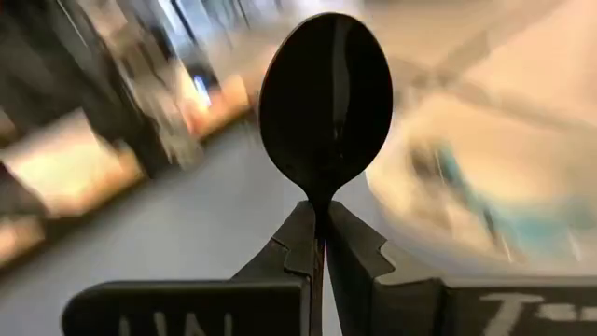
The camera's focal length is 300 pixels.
Question: How far does the surface at (216,235) lie from the point of view of this shot? (in inches)
Answer: 15.9 in

Question: Say whether the surface at (172,253) sits closer to the lens than the surface at (240,172) does. (yes/no)
Answer: yes

Question: Camera distance of the surface at (501,168)? (in inches)
Answer: 13.2 in

Question: Seen from the camera, which is farther off, the surface at (354,90) or the surface at (555,185)?
Answer: the surface at (555,185)

Question: Checking: how far is the surface at (116,277) from my camera right now? (in inches)
Answer: 16.0 in

